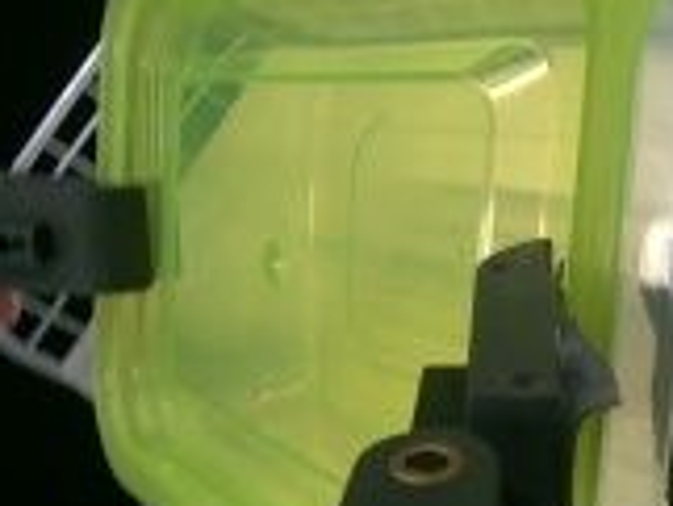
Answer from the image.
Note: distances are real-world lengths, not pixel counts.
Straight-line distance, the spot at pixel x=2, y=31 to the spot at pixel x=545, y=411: 1.16 metres.
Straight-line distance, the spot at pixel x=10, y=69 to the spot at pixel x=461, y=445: 1.16 metres.
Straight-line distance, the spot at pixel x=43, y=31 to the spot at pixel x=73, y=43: 0.03 metres.
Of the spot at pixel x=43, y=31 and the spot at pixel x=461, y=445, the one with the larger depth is the spot at pixel x=43, y=31.
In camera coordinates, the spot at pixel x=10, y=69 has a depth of 1.14 metres.
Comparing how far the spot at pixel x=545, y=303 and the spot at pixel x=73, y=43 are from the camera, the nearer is the spot at pixel x=545, y=303.
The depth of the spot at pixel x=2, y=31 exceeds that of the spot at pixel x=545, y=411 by 1.06 metres.
